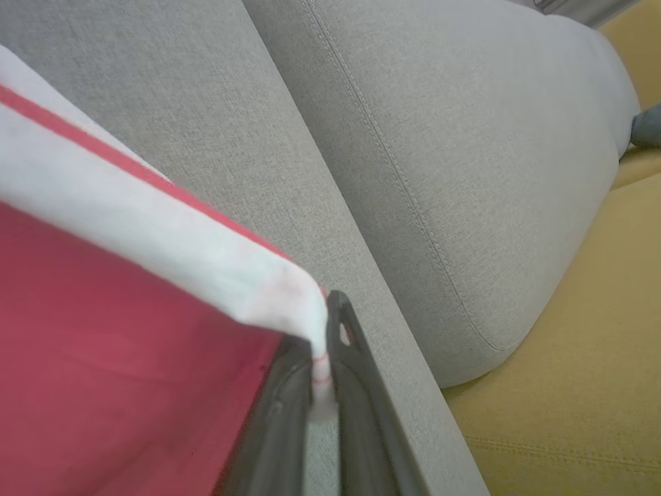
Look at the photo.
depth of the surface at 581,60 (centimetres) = 108.8
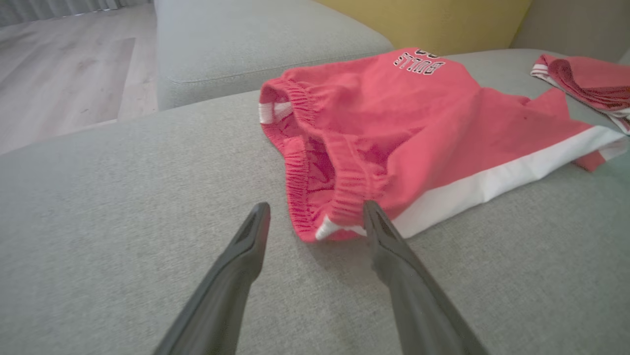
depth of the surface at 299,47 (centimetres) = 50.6
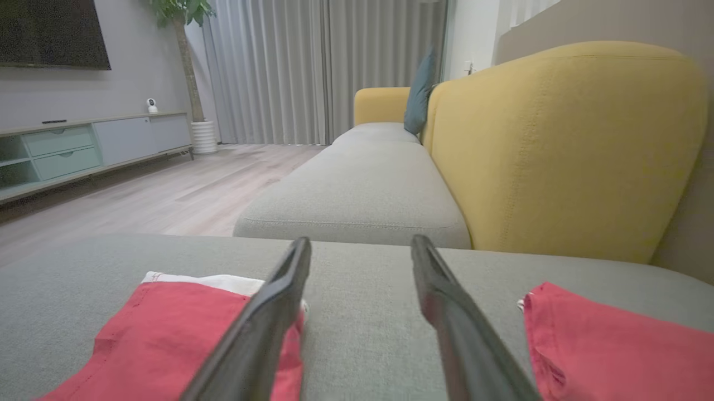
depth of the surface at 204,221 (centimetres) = 145.1
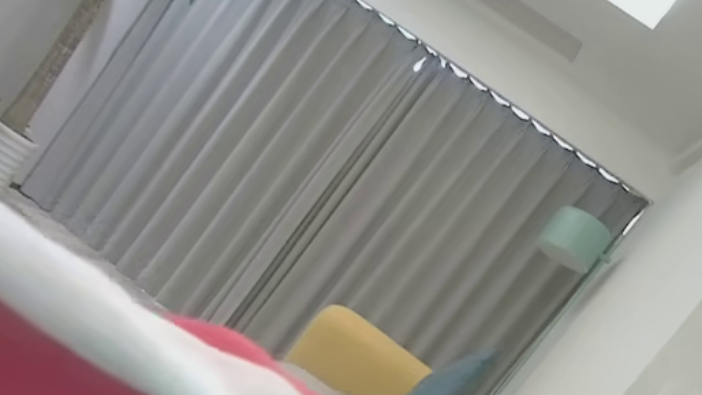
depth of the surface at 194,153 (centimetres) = 414.0
